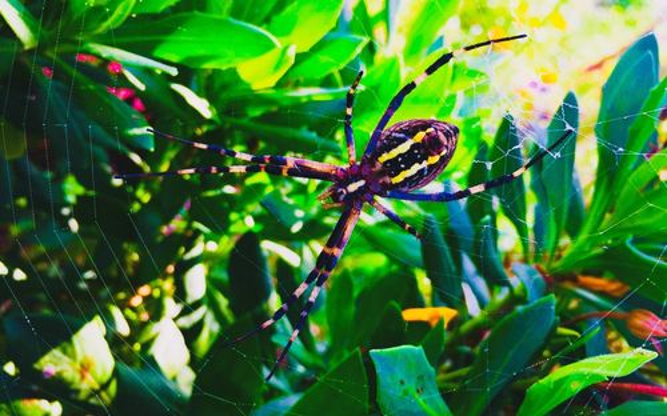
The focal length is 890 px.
What's the depth to point (262,174) in meters?

0.161 m

Judge whether the green leaf seen at (620,119) lies more than 0.1 m away from the camera.

yes

Quick one: depth of point (624,220) in meters?

0.151 m

Say the depth of point (163,218). [meters]

0.154 m

how far away is point (286,264) from the camera in this shot
[meters]

0.167 m

Please give distance of point (624,220) from the green leaf seen at (620,119). [meters]

0.018 m

Straight-line distance, point (163,218) to point (286,264) in meters?

0.026 m

